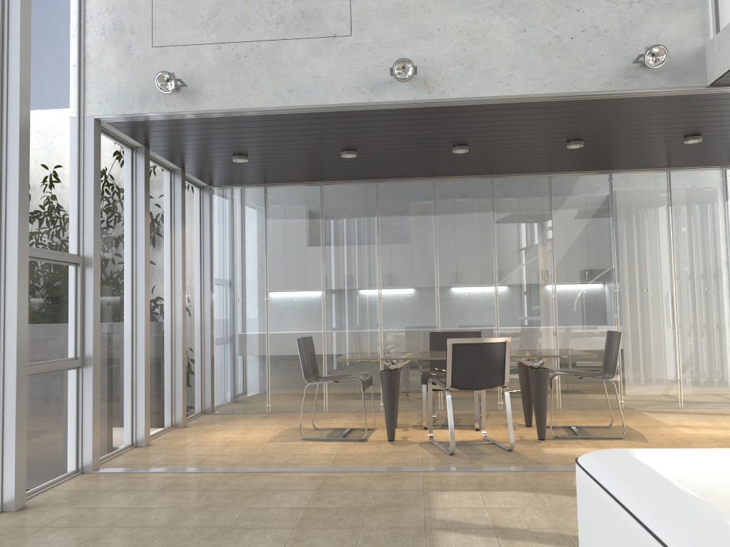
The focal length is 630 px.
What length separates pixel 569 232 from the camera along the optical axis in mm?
7240

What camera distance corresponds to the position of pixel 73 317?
4.70 meters

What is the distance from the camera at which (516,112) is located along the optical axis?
4988 mm

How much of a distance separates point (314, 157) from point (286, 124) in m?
1.14

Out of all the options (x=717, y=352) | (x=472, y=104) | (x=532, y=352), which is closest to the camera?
(x=472, y=104)

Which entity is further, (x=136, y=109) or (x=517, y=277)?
(x=517, y=277)

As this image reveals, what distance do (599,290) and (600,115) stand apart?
2608 mm

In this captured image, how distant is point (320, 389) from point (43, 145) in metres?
4.11

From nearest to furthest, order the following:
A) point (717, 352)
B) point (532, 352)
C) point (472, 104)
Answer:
point (472, 104) < point (532, 352) < point (717, 352)

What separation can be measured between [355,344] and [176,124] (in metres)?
3.34

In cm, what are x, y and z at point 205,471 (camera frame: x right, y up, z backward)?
(-117, -145, -463)

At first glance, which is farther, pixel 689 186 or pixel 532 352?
pixel 689 186

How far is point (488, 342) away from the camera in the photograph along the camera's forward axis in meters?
5.07

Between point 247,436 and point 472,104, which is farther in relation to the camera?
point 247,436

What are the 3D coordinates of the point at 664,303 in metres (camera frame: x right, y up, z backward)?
(3.37, -0.33, -7.12)

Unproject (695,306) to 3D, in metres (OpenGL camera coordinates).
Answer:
(3.70, -0.37, -7.08)

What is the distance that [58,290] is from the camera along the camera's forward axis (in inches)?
177

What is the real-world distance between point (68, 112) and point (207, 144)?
1282 mm

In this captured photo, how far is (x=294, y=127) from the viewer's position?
5.27 metres

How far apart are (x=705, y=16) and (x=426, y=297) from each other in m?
3.91

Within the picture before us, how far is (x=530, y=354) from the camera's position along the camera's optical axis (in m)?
5.61

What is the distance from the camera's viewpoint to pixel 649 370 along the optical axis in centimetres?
707

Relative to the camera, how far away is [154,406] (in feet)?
20.0
